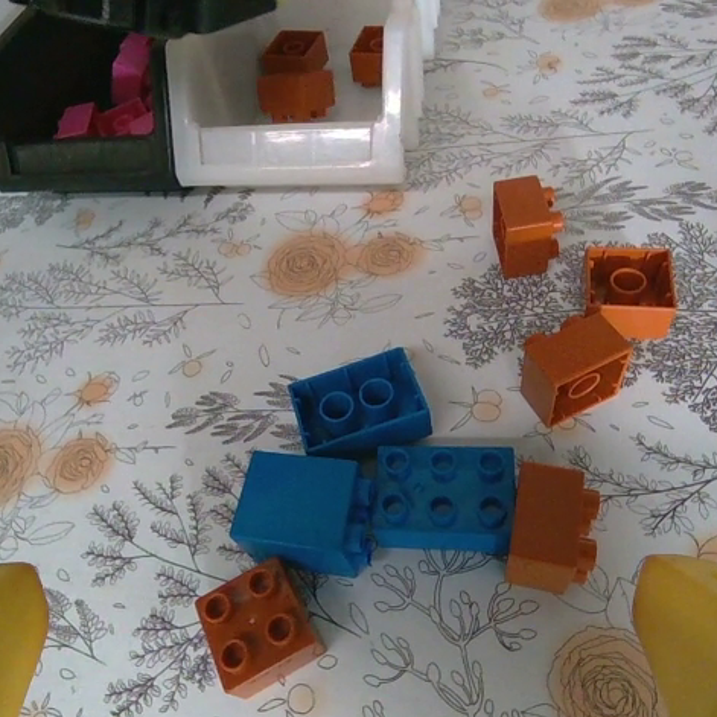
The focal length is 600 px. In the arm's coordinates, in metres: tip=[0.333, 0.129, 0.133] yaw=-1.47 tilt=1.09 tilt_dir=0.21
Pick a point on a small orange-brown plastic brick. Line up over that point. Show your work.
Small orange-brown plastic brick: at (262, 638)
Where the gripper would land: (415, 698)
Offset right in the picture: about -0.045 m
Offset up in the picture: about 0.017 m
Picture right, in the arm's axes = (cos(yaw), sin(yaw)) = (cos(-1.47), sin(-1.47)) = (0.101, -0.995)
Picture up, in the arm's axes = (-sin(yaw), cos(yaw)) = (0.995, 0.101)
Move = offset right * picture right + offset up * picture up = -0.045 * (0.101, -0.995) + 0.017 * (0.995, 0.101) = (0.012, 0.046) m
Goal = tip + move = (0.333, 0.129) + (0.012, 0.046) = (0.345, 0.175) m
Length of the move = sqrt(0.012^2 + 0.046^2) = 0.048 m
Lined up to begin with (within 0.02 m)? 0.048 >= 0.02, so no
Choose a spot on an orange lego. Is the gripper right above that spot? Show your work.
Orange lego: at (574, 369)
Where the gripper would land: (415, 698)
Offset right in the picture: about 0.068 m
Offset up in the picture: about 0.094 m
Picture right, in the arm's axes = (cos(yaw), sin(yaw)) = (cos(-1.47), sin(-1.47)) = (0.101, -0.995)
Picture up, in the arm's axes = (-sin(yaw), cos(yaw)) = (0.995, 0.101)
Move = offset right * picture right + offset up * picture up = 0.068 * (0.101, -0.995) + 0.094 * (0.995, 0.101) = (0.100, -0.058) m
Goal = tip + move = (0.333, 0.129) + (0.100, -0.058) = (0.433, 0.071) m
Length of the move = sqrt(0.100^2 + (-0.058)^2) = 0.116 m
Lined up (within 0.02 m)? 0.116 >= 0.02, so no
